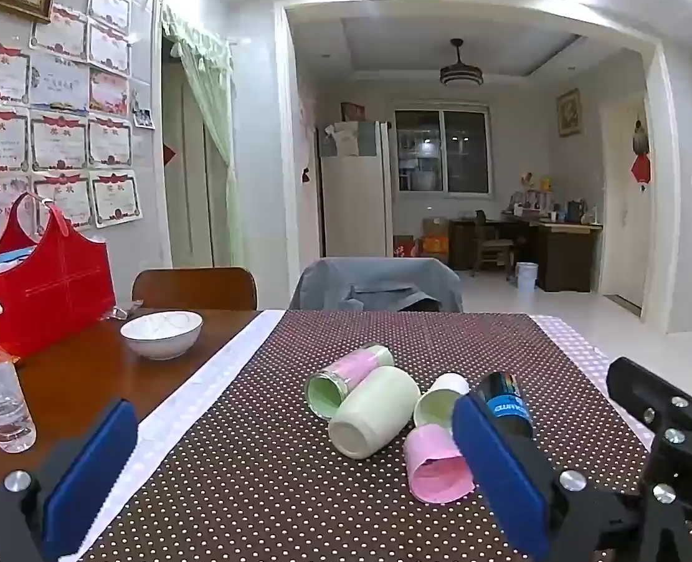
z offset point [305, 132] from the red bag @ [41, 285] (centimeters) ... 269.4
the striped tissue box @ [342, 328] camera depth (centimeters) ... Can't see any striped tissue box
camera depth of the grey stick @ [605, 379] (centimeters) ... Grey stick not visible
